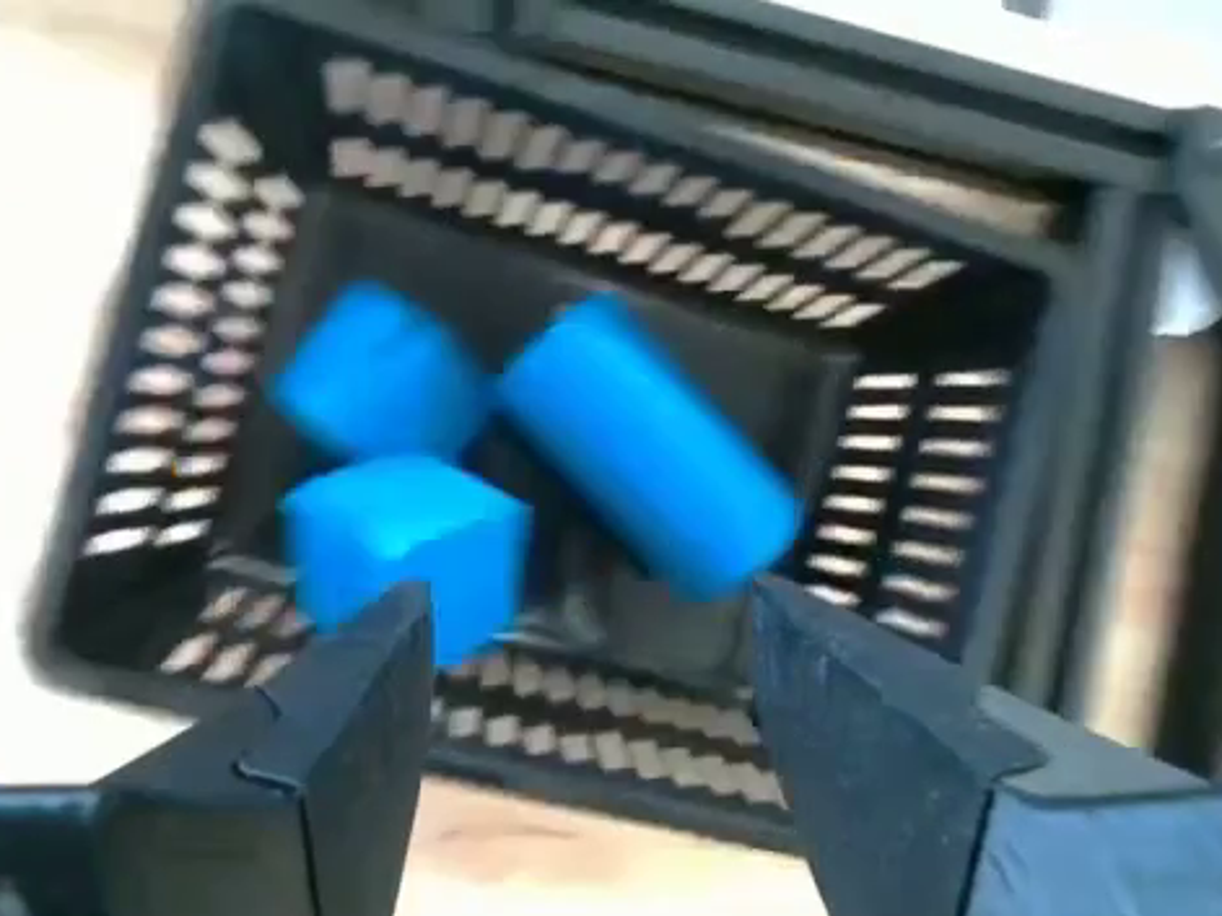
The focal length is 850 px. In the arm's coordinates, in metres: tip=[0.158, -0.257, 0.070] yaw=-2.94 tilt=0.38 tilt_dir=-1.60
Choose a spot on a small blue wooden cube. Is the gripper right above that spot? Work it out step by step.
Small blue wooden cube: at (395, 520)
Spot straight below the gripper: (536, 555)
Gap right in the picture ≈ -0.028 m
Gap up in the picture ≈ 0.010 m
Picture right, in the arm's axes = (cos(yaw), sin(yaw)) = (cos(-2.94), sin(-2.94)) = (-0.980, -0.200)
Picture up, in the arm's axes = (-sin(yaw), cos(yaw)) = (0.200, -0.980)
Move = gap right * picture right + gap up * picture up = -0.028 * (-0.980, -0.200) + 0.010 * (0.200, -0.980) = (0.029, -0.004) m
Target = tip + move = (0.158, -0.257) + (0.029, -0.004) = (0.187, -0.261) m
Length of the move = sqrt(0.029^2 + (-0.004)^2) = 0.029 m
Lined up (within 0.02 m)? 0.029 >= 0.02, so no
